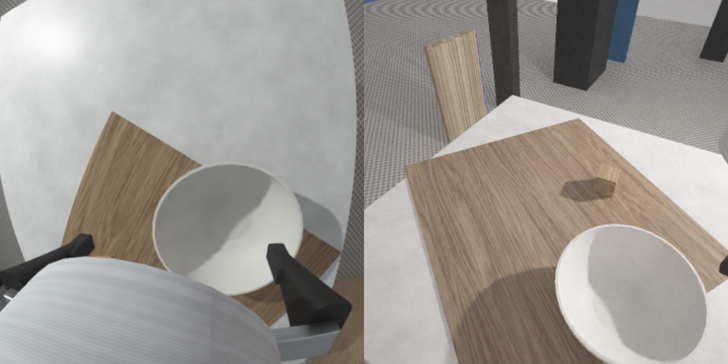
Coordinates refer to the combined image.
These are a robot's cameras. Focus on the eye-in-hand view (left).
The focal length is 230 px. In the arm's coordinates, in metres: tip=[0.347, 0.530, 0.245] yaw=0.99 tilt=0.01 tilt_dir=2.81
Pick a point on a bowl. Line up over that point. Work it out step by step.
Bowl: pixel (226, 225)
Spot straight below the gripper: (196, 182)
Gap right in the image ≈ 0.038 m
Gap up in the image ≈ -0.065 m
Image right, in the arm's axes = (cos(yaw), sin(yaw)) = (cos(0.99), sin(0.99)) = (0.549, 0.836)
Image up, in the arm's axes = (-sin(yaw), cos(yaw)) = (-0.836, 0.549)
Move = gap right * image right + gap up * image up = 0.038 * (0.549, 0.836) + (-0.065) * (-0.836, 0.549) = (0.075, -0.004) m
Goal = tip + move = (0.347, 0.530) + (0.075, -0.004) = (0.422, 0.526) m
Distance to move = sqrt(0.075^2 + (-0.004)^2) = 0.075 m
Lined up already (within 0.02 m)? 0.075 >= 0.02, so no
